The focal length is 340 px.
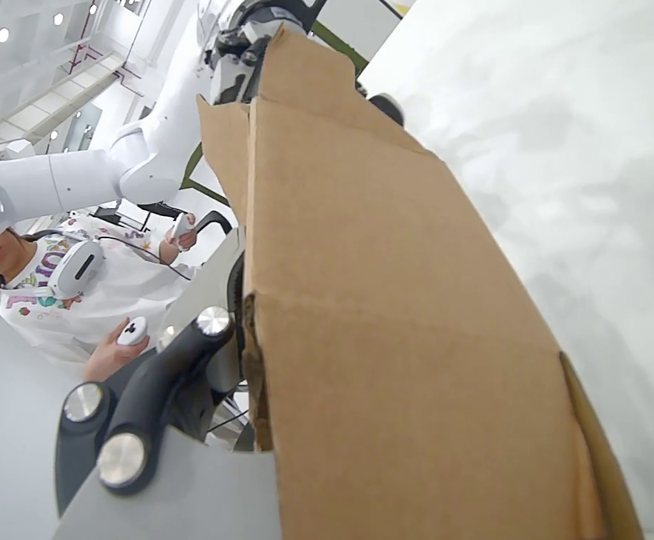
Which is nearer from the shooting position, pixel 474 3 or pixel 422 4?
pixel 474 3

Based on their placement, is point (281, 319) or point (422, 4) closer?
point (281, 319)

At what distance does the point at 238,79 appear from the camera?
20.4 centimetres

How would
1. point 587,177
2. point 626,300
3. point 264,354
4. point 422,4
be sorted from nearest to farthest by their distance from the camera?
point 264,354
point 626,300
point 587,177
point 422,4

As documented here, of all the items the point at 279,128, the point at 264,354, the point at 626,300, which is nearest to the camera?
the point at 264,354

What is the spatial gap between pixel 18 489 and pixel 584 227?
22.00 inches

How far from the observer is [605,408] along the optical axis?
201mm

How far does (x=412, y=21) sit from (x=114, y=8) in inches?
253.05

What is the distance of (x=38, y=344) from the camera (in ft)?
2.254

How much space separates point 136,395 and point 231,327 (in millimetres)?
23

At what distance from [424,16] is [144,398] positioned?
1.929ft

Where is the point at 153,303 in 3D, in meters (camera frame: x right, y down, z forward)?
(-0.441, 0.086, 0.834)

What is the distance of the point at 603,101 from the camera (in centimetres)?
24.6

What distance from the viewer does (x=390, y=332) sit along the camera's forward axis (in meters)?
0.080

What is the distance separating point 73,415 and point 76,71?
7.029m

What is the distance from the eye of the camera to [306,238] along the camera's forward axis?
83 mm

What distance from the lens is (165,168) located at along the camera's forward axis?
0.451m

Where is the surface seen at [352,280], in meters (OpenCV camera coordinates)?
(0.006, 0.002, 0.083)

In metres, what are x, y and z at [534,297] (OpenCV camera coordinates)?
(0.140, 0.017, 0.251)

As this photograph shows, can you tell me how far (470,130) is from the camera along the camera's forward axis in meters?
0.341

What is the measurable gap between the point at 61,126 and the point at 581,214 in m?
6.439

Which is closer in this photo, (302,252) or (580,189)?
(302,252)

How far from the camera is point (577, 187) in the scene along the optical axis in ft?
0.810
